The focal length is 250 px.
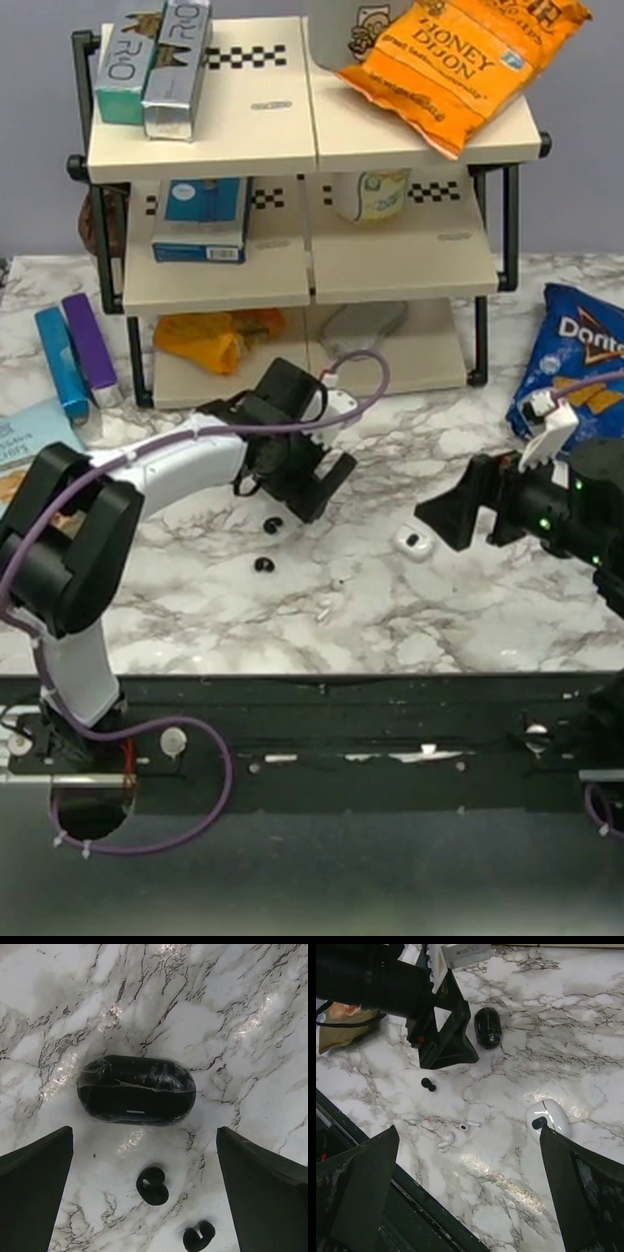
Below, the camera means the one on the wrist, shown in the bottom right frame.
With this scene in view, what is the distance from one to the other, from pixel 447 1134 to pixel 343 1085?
0.303 metres

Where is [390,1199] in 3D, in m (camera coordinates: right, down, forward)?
(-0.130, 0.165, 0.410)

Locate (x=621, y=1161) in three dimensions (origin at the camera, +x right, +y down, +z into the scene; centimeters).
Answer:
(16.3, 6.8, 26.2)

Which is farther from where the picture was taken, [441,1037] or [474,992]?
[474,992]

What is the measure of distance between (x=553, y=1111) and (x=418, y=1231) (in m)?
0.263

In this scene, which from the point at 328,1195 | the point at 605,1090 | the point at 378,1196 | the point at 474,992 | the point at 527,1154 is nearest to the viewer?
the point at 328,1195

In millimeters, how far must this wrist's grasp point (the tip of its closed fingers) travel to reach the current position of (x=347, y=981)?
187

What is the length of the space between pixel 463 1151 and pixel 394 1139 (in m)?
0.226

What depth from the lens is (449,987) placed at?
258mm

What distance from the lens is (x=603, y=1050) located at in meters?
0.297

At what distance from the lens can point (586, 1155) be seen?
9.6 centimetres

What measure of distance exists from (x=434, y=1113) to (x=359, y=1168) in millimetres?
301

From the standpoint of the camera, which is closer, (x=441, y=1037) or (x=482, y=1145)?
(x=441, y=1037)

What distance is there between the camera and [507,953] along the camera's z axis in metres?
0.404

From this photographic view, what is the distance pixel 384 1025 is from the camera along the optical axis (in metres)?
0.520

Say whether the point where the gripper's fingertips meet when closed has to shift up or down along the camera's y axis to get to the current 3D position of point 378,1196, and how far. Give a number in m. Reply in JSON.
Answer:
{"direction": "down", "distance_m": 0.027}

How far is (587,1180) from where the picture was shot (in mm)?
84

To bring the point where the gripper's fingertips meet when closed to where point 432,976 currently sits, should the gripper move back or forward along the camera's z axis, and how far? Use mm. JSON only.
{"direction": "forward", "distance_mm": 103}

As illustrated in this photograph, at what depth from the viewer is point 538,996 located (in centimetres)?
35.7

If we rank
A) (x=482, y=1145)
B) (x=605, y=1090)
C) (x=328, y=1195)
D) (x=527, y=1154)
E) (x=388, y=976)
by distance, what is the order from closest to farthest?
(x=328, y=1195), (x=388, y=976), (x=605, y=1090), (x=527, y=1154), (x=482, y=1145)

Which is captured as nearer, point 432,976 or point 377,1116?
point 432,976

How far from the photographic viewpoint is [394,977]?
0.247 metres

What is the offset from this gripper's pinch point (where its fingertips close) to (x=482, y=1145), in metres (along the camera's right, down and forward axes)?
(0.018, 0.046, 0.199)

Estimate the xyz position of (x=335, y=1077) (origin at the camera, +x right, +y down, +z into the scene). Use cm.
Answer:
(-29.9, -4.6, 56.7)

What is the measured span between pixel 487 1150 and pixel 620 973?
11.21 inches

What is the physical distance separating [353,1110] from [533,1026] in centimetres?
37.9

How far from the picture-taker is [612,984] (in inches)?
12.16
